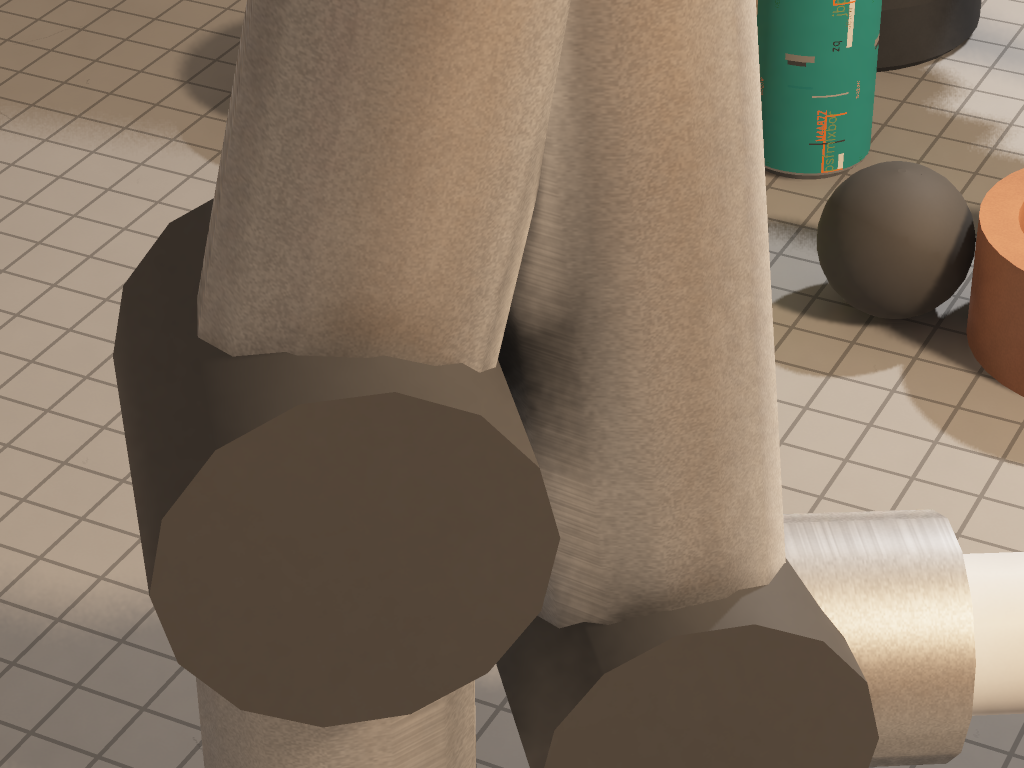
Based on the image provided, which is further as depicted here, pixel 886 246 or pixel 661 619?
pixel 886 246

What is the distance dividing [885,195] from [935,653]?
12.70 inches

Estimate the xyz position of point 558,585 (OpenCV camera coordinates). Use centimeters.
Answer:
(1.1, 4.6, 58.1)

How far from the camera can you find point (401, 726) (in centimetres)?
54.7

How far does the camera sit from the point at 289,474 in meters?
0.487

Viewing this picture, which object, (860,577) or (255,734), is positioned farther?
(860,577)

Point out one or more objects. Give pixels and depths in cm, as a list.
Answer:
- ball (896,240): 89.1 cm

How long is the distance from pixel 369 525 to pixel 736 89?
4.40 inches

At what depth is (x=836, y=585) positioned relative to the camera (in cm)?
60.4

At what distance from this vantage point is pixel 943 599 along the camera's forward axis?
1.984 feet

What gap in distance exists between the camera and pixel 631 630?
0.575 m

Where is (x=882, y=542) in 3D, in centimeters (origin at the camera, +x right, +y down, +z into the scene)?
(8.9, 3.8, 61.4)

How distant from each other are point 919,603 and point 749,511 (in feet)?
0.196

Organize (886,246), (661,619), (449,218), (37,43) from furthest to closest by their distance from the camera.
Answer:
(37,43), (886,246), (661,619), (449,218)

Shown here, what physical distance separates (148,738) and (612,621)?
21.1cm

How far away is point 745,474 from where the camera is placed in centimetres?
56.2

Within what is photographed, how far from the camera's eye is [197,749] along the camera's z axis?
73.5cm

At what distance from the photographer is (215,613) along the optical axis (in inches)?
19.73
